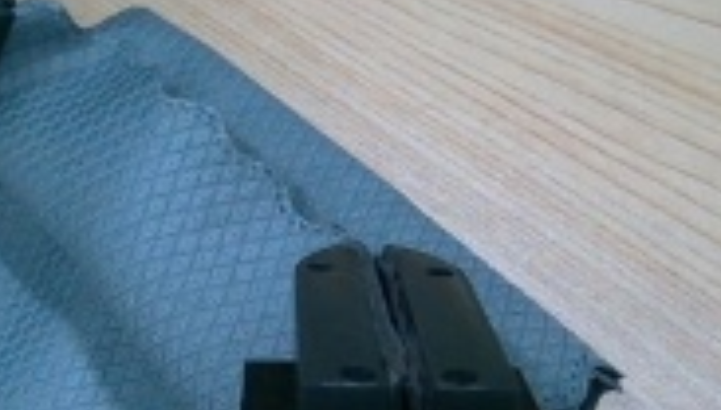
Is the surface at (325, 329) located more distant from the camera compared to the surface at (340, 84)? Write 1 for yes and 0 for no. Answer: 0
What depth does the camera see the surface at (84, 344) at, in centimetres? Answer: 13.5 centimetres.
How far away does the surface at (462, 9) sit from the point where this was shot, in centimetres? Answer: 19.1 centimetres.
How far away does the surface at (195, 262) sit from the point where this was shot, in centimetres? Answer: 11.0 centimetres.
